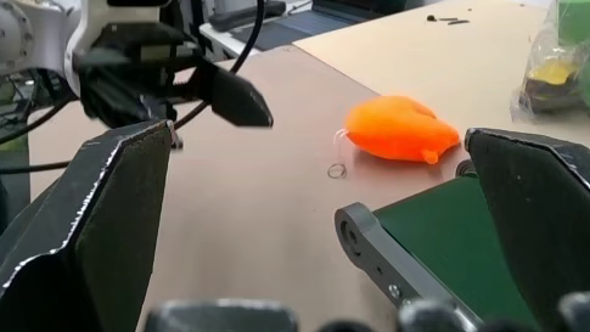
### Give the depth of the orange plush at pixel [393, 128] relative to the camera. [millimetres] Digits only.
416

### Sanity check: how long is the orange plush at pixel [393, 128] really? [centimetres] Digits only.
9.7

